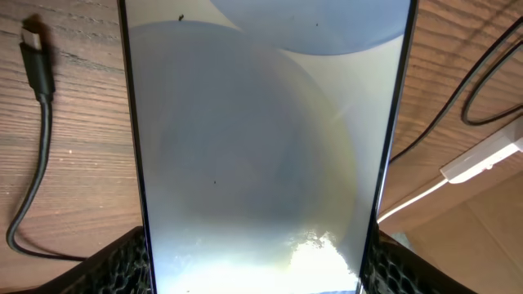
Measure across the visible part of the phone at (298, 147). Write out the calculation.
Physical size ~ 7.3 cm
Edge pixels: (136, 147), (391, 147)
Apparent size = 391 - 136 = 255 px
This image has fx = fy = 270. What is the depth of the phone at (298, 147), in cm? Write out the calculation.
Distance from the camera = focal length * physical size / apparent size = 270 * 7.3 / 255 = 7.7 cm
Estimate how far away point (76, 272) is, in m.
0.062
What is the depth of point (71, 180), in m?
0.195
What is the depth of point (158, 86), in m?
0.068
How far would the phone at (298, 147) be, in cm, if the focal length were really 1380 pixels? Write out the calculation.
Distance from the camera = focal length * physical size / apparent size = 1380 * 7.3 / 255 = 39.5 cm
